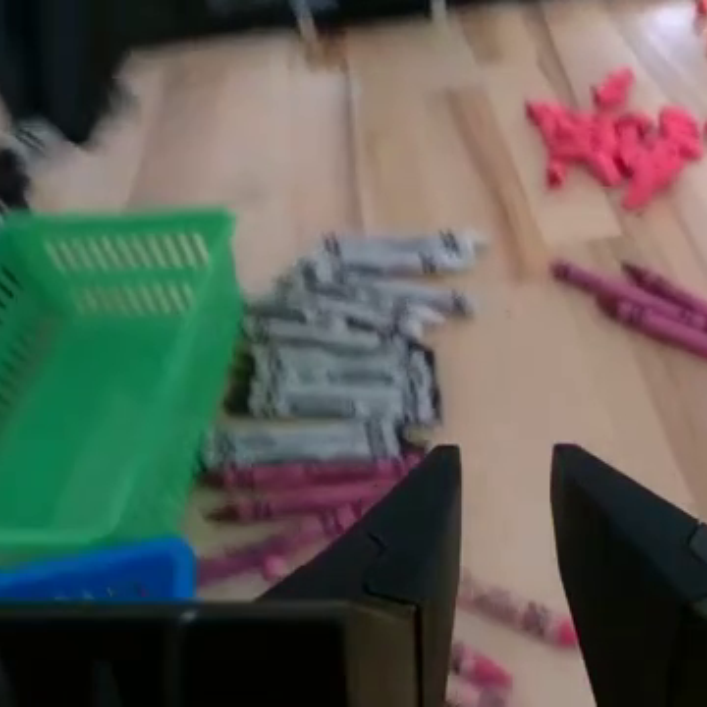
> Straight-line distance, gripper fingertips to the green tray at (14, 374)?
0.262 metres.
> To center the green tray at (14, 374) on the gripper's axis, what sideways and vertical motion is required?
0.201 metres left, 0.048 metres down.
